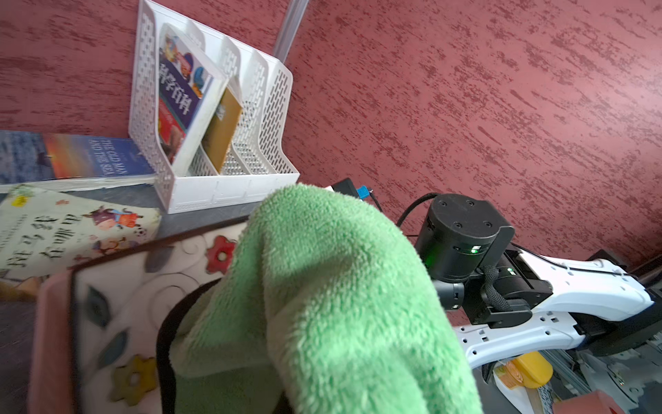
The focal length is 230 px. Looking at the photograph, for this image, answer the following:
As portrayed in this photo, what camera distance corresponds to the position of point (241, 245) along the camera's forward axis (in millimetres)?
81

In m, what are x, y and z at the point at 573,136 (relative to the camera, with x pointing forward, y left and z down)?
(0.480, -0.509, -0.134)

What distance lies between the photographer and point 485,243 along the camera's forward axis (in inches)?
7.57

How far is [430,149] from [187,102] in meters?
0.569

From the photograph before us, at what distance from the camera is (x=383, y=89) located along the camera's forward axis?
0.633 m

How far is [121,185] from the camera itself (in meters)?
0.445

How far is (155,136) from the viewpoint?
1.504 ft

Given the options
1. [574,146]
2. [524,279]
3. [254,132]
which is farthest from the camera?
[254,132]

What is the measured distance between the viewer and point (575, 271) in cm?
28.8

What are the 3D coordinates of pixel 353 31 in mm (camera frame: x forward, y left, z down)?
(633, -68, -444)

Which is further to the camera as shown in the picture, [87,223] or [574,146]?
[574,146]

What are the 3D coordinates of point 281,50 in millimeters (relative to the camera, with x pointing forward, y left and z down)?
(722, 148, -452)

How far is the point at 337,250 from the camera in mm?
69

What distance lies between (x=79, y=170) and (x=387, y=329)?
1.919 feet

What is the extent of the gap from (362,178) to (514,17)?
0.470 metres

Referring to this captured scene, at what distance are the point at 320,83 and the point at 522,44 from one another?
1.599 feet

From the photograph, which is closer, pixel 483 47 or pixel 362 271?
pixel 362 271

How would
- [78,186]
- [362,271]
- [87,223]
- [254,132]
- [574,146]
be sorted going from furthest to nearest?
[254,132] → [574,146] → [78,186] → [87,223] → [362,271]

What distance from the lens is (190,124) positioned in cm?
44.9

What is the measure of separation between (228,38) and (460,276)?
2.099 feet

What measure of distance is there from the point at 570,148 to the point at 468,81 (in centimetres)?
24.6

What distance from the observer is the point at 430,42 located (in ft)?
1.833

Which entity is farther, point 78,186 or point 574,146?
point 574,146
